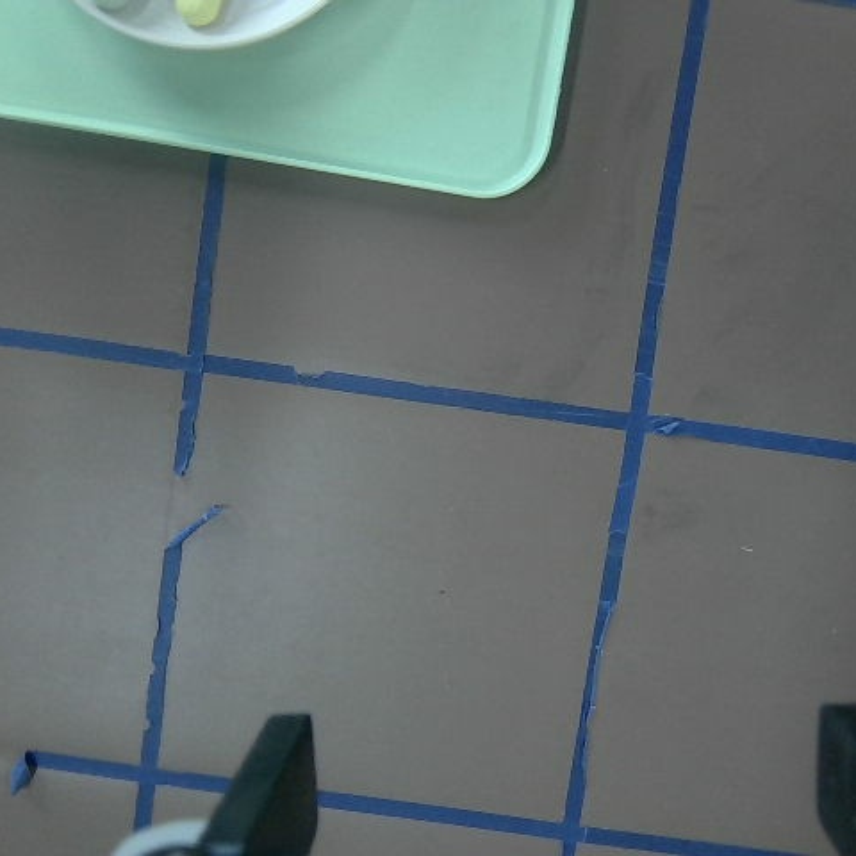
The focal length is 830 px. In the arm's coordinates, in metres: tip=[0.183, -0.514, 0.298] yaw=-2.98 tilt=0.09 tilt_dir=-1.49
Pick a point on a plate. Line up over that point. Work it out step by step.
Plate: at (164, 31)
Where the gripper would land: (522, 526)
Gap right in the picture: about -0.183 m
Gap up in the picture: about 0.267 m
Picture right, in the arm's axes = (cos(yaw), sin(yaw)) = (cos(-2.98), sin(-2.98)) = (-0.987, -0.161)
Picture up, in the arm's axes = (-sin(yaw), cos(yaw)) = (0.161, -0.987)
Move = gap right * picture right + gap up * picture up = -0.183 * (-0.987, -0.161) + 0.267 * (0.161, -0.987) = (0.224, -0.234) m
Target = tip + move = (0.183, -0.514) + (0.224, -0.234) = (0.407, -0.748) m
Length of the move = sqrt(0.224^2 + (-0.234)^2) = 0.324 m
Lined up to begin with (within 0.02 m)? 0.324 >= 0.02, so no
